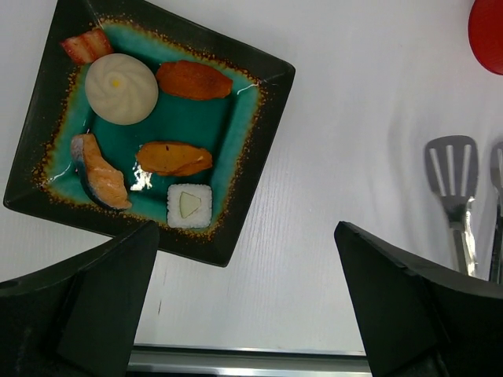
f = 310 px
> how far away is the food at pixel (191, 80) from the camera in this shot
A rough figure will do.
Somewhere near 272 mm.
> Let's figure out how wide the food at pixel (191, 80) is. A rough figure will do.
31 mm wide.
> Need the food at pixel (191, 80)'s length. A rough figure will do.
I make the food at pixel (191, 80) about 67 mm.
